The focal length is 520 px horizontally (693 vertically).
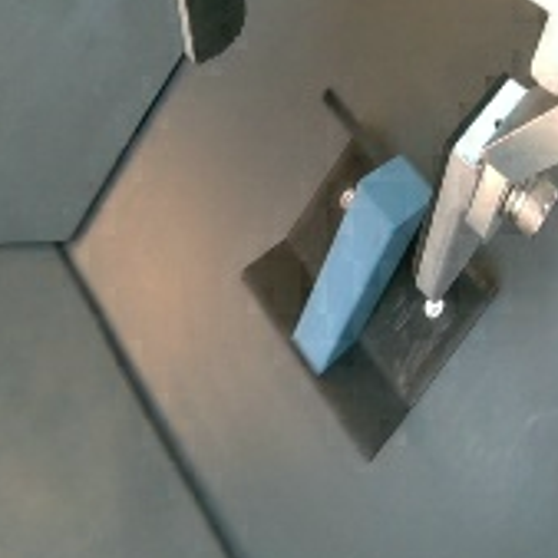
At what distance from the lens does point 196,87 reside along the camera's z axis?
402 mm

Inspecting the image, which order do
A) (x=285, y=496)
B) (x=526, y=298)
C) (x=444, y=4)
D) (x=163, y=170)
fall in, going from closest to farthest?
(x=526, y=298) < (x=444, y=4) < (x=285, y=496) < (x=163, y=170)

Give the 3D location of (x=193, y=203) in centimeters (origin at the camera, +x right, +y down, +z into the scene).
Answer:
(-6.6, -4.5, 39.9)

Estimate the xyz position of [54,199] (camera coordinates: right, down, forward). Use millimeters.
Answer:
(-185, -50, 426)

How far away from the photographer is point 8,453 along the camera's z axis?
368 mm

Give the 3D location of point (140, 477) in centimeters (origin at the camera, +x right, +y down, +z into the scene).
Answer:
(-9.9, 10.6, 37.9)

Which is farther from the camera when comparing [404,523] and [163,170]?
[163,170]

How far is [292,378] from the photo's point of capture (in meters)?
0.36

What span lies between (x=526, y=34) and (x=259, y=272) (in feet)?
0.67

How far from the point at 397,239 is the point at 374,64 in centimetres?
13.2

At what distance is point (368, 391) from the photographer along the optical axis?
0.32 meters

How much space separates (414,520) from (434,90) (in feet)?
0.68

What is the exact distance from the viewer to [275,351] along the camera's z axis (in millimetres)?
368

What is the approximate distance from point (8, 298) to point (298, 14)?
0.28 m

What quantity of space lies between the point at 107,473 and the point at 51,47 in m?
0.24

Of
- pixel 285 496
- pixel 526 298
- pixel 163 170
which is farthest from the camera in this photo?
pixel 163 170

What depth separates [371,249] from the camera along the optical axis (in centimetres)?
25.5

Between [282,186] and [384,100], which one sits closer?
[384,100]

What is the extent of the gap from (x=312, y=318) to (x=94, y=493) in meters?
0.19

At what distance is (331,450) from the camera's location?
0.35m

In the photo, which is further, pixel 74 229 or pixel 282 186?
pixel 74 229

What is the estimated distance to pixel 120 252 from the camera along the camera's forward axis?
0.42 m

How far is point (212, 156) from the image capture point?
0.39 metres
